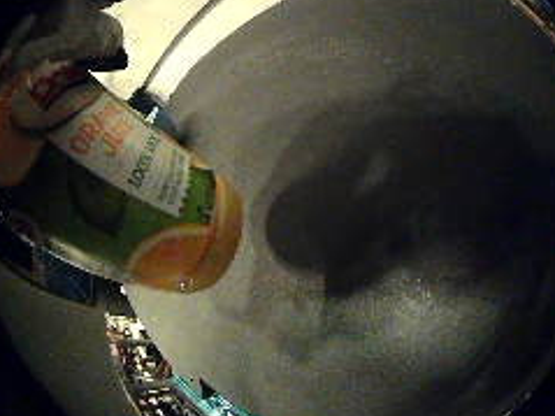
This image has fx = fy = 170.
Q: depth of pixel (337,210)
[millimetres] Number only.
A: 117
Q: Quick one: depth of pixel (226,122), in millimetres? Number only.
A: 235
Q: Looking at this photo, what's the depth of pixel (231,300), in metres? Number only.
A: 0.152
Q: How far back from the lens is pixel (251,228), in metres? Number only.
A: 0.157
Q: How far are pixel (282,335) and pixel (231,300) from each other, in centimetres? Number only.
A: 5.7
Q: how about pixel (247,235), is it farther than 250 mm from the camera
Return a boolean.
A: False
